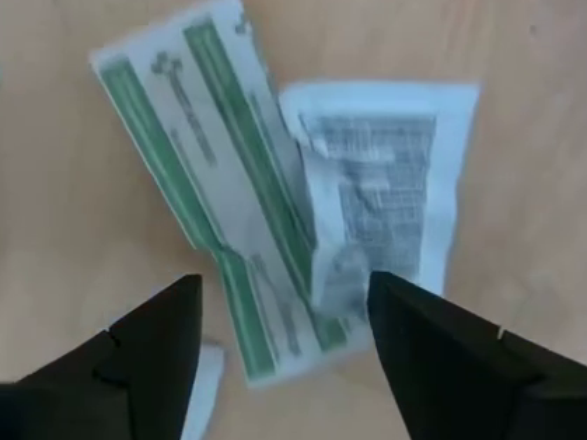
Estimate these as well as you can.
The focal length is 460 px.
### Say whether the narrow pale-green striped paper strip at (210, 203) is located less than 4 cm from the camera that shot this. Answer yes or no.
no

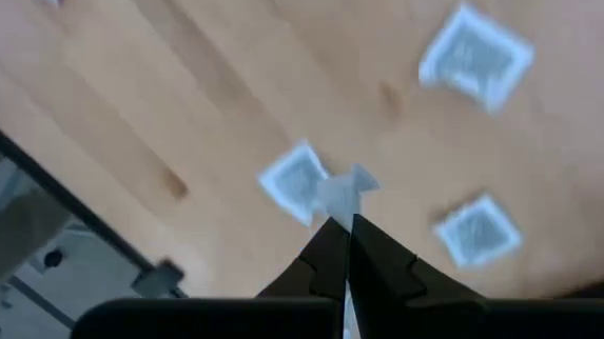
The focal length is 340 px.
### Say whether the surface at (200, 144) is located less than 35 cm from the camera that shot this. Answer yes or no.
yes

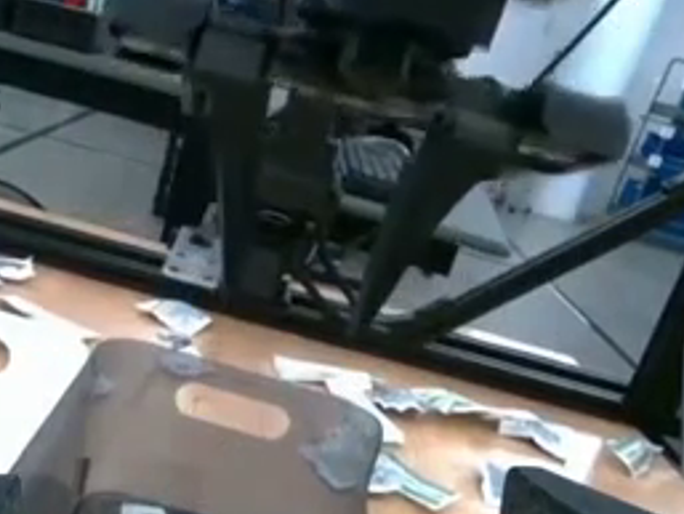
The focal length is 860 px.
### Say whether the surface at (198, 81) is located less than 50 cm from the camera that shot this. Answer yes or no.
yes

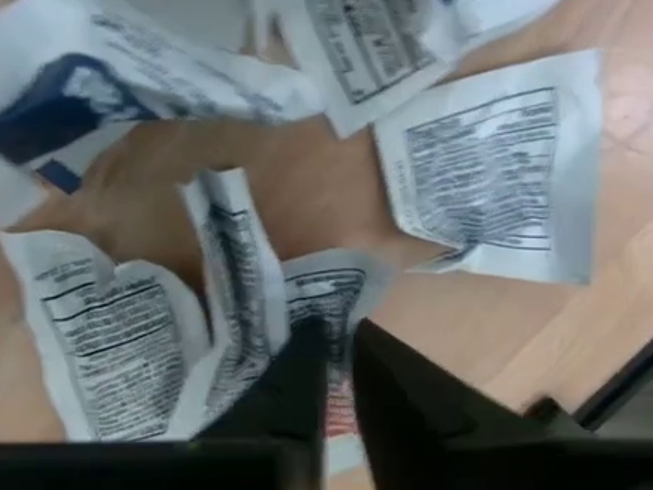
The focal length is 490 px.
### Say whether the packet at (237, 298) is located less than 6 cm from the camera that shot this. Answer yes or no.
no

